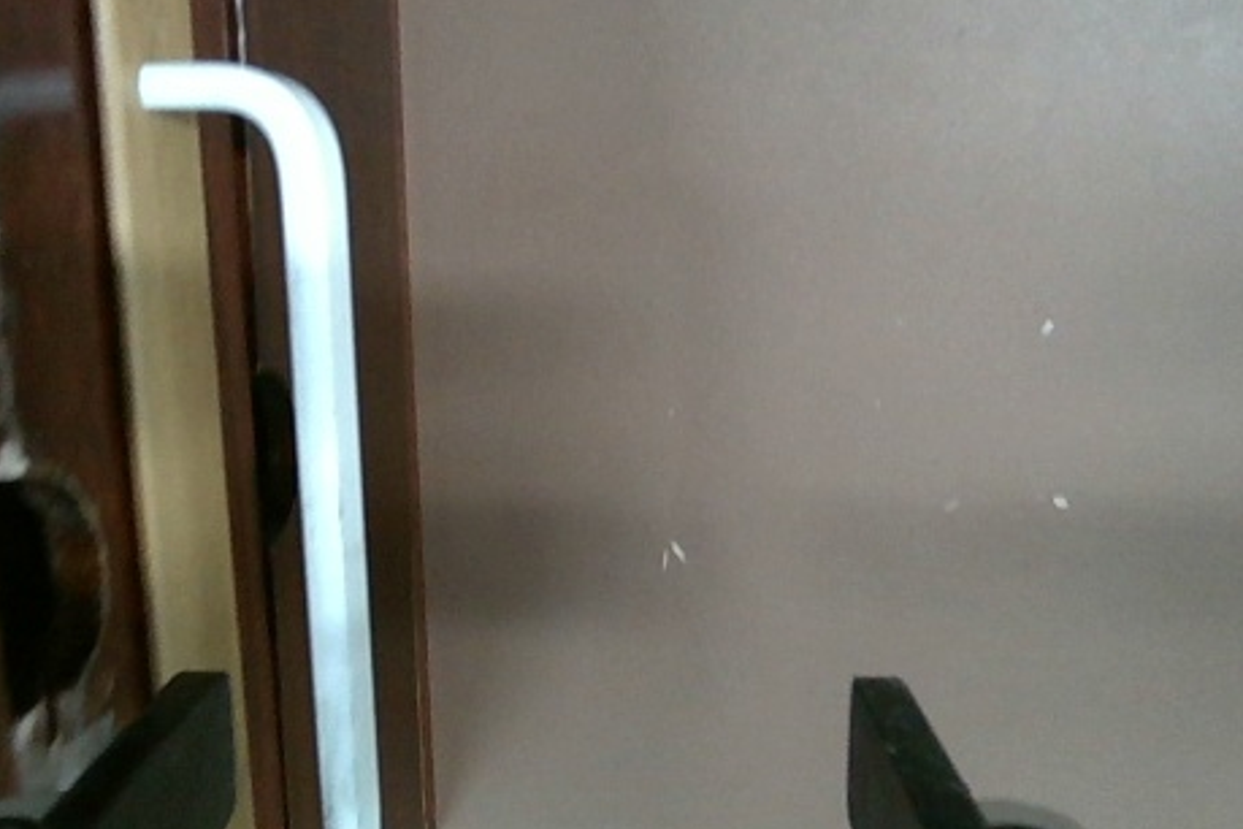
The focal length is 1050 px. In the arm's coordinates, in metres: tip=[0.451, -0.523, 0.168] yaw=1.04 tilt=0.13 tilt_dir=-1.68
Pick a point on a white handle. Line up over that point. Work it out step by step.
White handle: at (323, 489)
Where the gripper would land: (641, 451)
Gap right in the picture ≈ -0.042 m
Gap up in the picture ≈ 0.034 m (measured in the arm's xy plane; from this camera angle, the point appears below the landing spot)
Picture right, in the arm's axes = (cos(yaw), sin(yaw)) = (cos(1.04), sin(1.04)) = (0.506, 0.862)
Picture up, in the arm's axes = (-sin(yaw), cos(yaw)) = (-0.862, 0.506)
Move = gap right × picture right + gap up × picture up = -0.042 × (0.506, 0.862) + 0.034 × (-0.862, 0.506) = (-0.051, -0.019) m
New position = tip + move = (0.451, -0.523) + (-0.051, -0.019) = (0.400, -0.542) m
Distance to move = √((-0.051)² + (-0.019)²) = 0.054 m
Lined up before the move (within 0.02 m)? 0.054 ≥ 0.02, so no
